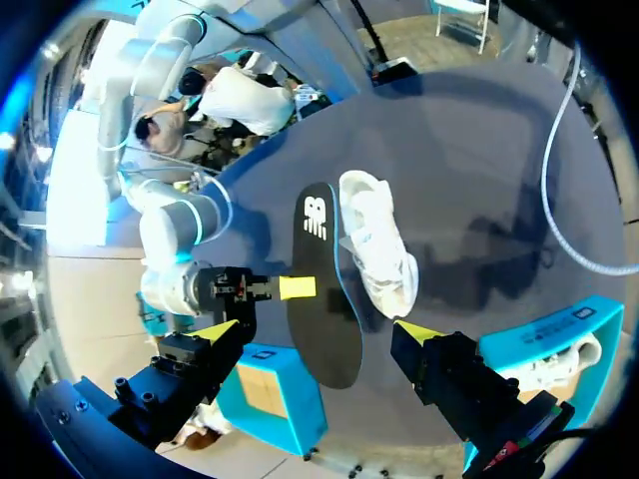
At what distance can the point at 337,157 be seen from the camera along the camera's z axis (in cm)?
49.1

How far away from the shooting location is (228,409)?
1.804 ft

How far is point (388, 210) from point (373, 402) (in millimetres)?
457

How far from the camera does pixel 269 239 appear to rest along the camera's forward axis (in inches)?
23.31

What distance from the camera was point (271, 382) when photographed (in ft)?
1.866

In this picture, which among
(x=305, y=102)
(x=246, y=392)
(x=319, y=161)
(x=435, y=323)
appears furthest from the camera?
(x=305, y=102)

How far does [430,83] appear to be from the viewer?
36.1 centimetres

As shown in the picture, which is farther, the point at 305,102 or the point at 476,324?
the point at 305,102

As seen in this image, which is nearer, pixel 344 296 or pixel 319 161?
pixel 344 296

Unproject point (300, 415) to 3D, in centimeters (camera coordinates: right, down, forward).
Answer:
(-4.3, 42.0, 39.1)

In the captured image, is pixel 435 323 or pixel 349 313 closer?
pixel 349 313

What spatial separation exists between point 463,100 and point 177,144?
1943 millimetres

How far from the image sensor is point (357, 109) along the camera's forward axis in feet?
1.524

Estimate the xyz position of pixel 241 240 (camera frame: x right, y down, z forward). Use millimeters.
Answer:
(-250, -12, 657)

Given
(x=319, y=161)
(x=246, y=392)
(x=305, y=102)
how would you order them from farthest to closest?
(x=305, y=102) > (x=246, y=392) > (x=319, y=161)

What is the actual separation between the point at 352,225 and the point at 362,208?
0.049 meters

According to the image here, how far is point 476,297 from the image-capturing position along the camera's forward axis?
0.317 metres

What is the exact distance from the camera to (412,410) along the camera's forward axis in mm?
350

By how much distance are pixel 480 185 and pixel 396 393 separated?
49.5 centimetres

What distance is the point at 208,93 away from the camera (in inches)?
40.66

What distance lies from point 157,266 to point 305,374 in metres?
0.419

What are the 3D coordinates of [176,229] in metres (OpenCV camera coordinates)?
(-0.244, -0.027, 0.305)

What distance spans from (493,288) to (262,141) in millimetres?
1966
